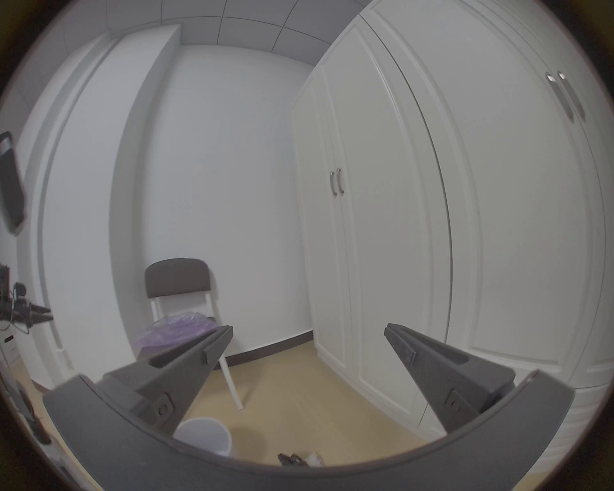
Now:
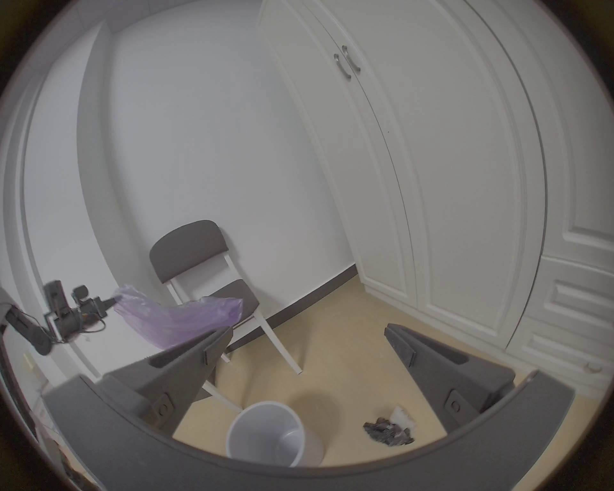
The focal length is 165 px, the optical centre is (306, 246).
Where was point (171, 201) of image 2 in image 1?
[177, 233]
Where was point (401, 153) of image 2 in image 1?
[354, 263]
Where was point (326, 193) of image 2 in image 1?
[305, 264]
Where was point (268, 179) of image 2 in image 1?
[260, 242]
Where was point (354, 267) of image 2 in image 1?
[311, 332]
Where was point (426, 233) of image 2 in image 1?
[362, 323]
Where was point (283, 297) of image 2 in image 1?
[244, 342]
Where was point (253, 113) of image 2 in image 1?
[264, 183]
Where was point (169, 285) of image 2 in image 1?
[152, 302]
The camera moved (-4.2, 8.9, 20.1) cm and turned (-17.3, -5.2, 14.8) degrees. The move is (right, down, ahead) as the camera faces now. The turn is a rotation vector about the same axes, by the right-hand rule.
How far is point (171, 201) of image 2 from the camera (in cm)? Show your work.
Match in image 1: (177, 233)
Lens distortion: too large to triangulate
Depth by eye ≈ 69.2 cm
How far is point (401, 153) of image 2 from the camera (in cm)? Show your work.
Match in image 1: (354, 263)
Lens distortion: too large to triangulate
Depth by eye ≈ 39.5 cm
